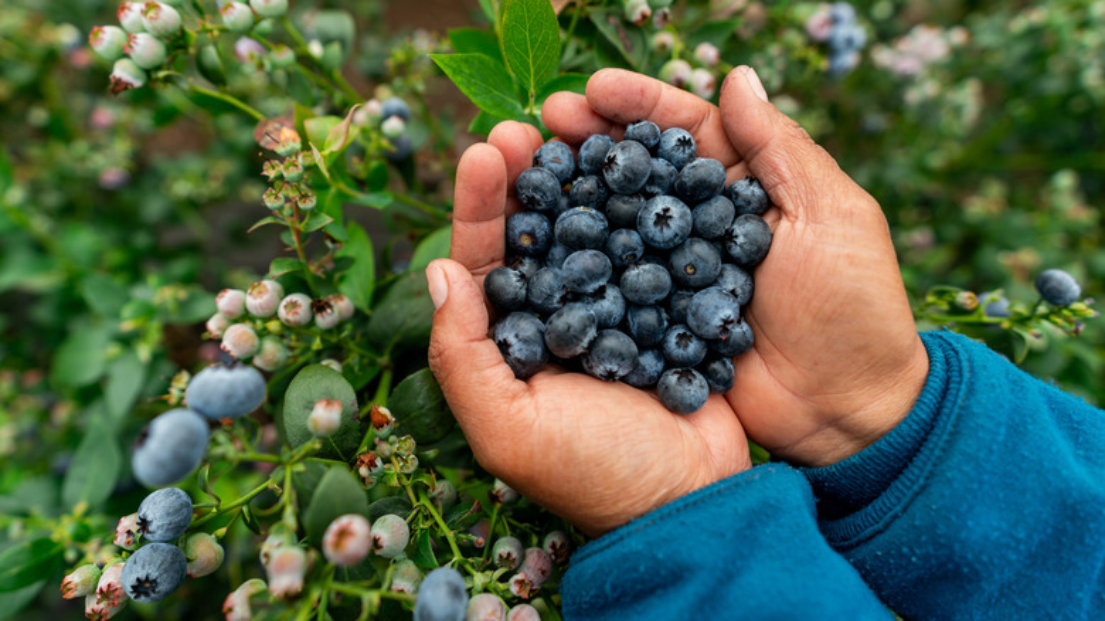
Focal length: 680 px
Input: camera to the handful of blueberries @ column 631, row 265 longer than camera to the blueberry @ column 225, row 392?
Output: Yep.
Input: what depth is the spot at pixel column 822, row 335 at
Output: Roughly 8 in.
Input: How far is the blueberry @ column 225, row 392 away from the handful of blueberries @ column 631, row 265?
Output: Roughly 4 in.
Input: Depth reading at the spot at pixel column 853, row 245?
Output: Roughly 7 in.
